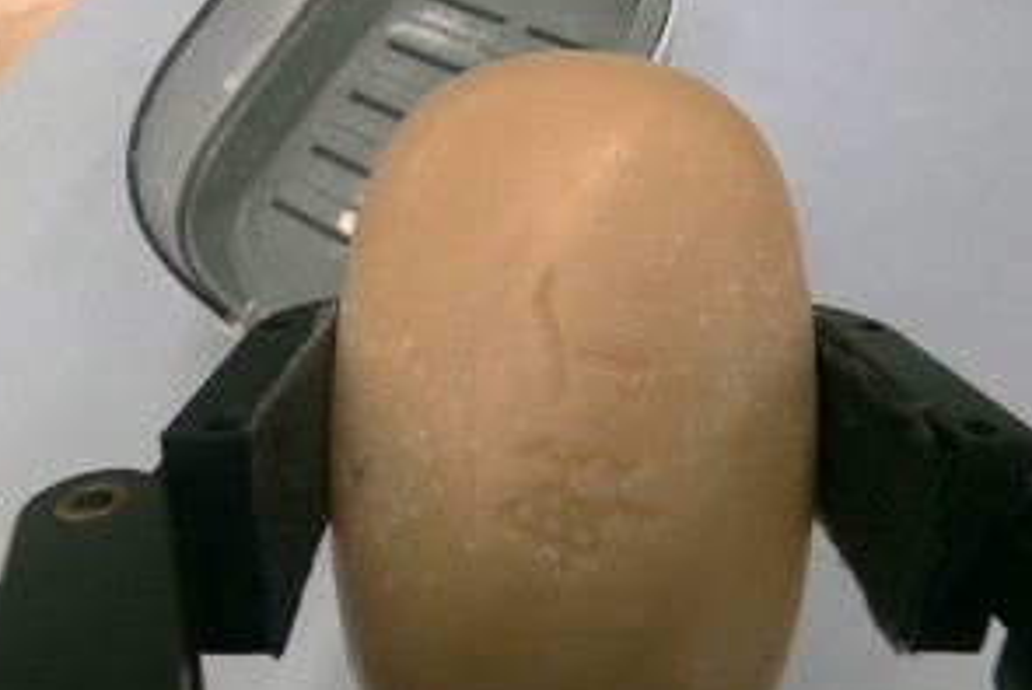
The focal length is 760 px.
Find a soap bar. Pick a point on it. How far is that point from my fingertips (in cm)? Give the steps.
Where the fingertips would meet: at (551, 342), depth ≈ 10.8 cm
Soap bar: at (575, 383), depth ≈ 7.5 cm
Ahead = object depth − fingertip depth = 7.5 − 10.8 = -3.3 cm
Right of the fingertips ≈ 0.1 cm
Down from the fingertips ≈ 0.5 cm
Distance = √(ahead² + right² + down²) = √((-3.3)² + 0.1² + 0.5²) = 3.3 cm
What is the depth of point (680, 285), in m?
0.08
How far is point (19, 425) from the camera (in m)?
0.20
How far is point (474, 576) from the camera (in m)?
0.08
